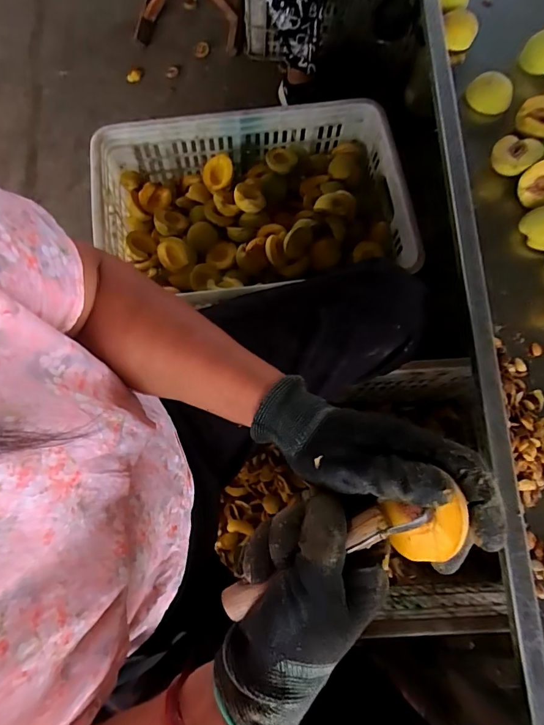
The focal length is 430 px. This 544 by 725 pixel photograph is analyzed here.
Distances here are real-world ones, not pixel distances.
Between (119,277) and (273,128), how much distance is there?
586 mm

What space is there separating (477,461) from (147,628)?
0.990ft

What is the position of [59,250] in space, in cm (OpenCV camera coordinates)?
(-13.4, -7.0, 26.5)

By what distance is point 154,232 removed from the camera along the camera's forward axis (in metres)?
0.844

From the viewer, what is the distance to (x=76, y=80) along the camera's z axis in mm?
1067

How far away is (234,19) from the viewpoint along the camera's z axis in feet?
3.609

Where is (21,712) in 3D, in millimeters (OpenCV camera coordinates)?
(-126, 176, 211)

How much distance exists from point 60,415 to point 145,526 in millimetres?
145

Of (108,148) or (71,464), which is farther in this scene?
(108,148)

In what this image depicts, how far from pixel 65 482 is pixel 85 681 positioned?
0.384 ft

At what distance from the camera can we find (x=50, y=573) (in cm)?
25.3

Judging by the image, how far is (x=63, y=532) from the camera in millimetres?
251

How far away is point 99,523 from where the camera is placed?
0.982 feet

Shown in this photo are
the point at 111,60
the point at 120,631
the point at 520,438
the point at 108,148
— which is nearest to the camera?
the point at 120,631

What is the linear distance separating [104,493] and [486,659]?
64.4 centimetres

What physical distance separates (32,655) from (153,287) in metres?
0.243

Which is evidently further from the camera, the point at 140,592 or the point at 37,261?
the point at 140,592

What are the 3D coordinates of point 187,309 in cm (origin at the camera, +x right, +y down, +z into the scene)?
(-6.6, -4.1, 33.2)

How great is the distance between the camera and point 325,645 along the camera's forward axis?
9.07 inches

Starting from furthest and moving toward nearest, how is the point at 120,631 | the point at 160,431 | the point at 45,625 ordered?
the point at 160,431 → the point at 120,631 → the point at 45,625

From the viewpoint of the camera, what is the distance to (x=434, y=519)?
0.800 ft

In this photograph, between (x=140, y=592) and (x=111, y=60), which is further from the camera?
(x=111, y=60)

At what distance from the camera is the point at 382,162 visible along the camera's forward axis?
773 millimetres
